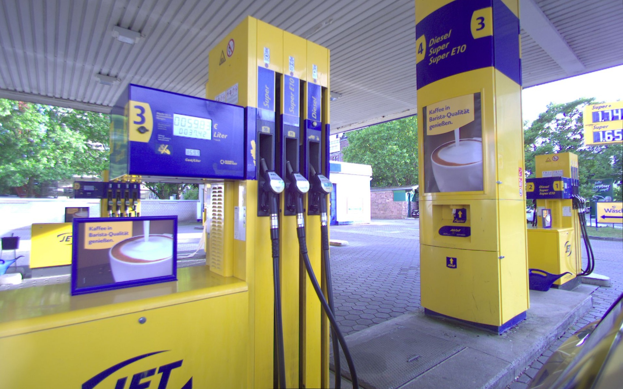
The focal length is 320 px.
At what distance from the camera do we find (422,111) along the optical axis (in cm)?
380

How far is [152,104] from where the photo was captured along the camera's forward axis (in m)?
1.36

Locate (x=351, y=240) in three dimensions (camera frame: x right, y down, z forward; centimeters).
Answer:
(177, 194, 1297)

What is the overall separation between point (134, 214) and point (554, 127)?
91.8ft

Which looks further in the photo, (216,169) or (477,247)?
(477,247)

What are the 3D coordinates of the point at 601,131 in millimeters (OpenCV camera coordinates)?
(14957, -2929, 16396)

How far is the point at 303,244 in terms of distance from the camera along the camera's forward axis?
34.6 feet

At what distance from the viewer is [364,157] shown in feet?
127

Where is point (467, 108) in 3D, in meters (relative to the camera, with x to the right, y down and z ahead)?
(1.68, -0.84, 3.39)

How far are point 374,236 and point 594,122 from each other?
1290 cm

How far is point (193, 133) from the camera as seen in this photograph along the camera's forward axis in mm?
1265

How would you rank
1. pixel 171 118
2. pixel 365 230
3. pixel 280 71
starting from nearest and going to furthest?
pixel 171 118, pixel 280 71, pixel 365 230

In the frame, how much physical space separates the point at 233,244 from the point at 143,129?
7.81m

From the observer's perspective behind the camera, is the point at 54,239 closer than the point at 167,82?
No

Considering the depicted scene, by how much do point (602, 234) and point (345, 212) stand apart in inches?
560

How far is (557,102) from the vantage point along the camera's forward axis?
74.8ft

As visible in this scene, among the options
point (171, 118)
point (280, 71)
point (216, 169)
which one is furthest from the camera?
point (280, 71)

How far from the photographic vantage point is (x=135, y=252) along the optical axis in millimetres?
7761

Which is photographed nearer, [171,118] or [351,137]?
[171,118]

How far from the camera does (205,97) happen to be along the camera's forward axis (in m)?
1.31

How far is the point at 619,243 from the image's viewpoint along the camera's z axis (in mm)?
13965

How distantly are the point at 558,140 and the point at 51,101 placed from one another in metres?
28.5

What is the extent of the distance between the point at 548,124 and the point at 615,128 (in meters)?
8.60
